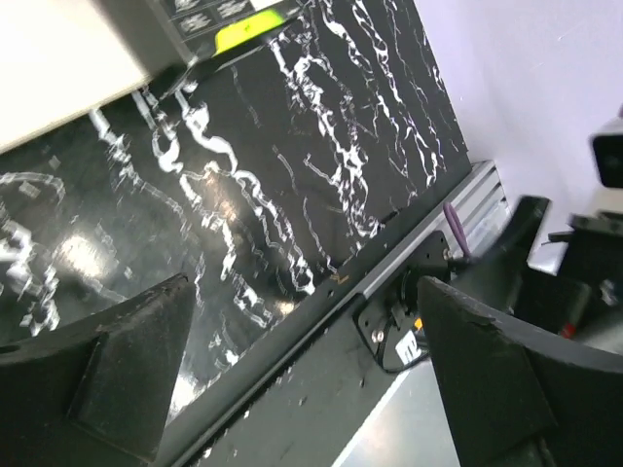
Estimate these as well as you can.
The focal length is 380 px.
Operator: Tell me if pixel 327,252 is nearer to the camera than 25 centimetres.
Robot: No.
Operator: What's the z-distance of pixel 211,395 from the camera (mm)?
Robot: Roughly 325 millimetres.
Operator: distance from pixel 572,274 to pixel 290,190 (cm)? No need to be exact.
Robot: Roughly 25 centimetres.
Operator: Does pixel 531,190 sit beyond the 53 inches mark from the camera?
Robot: No.
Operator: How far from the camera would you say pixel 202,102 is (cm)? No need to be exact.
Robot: Roughly 33 centimetres.
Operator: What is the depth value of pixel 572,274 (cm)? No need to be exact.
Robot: Roughly 25 centimetres.
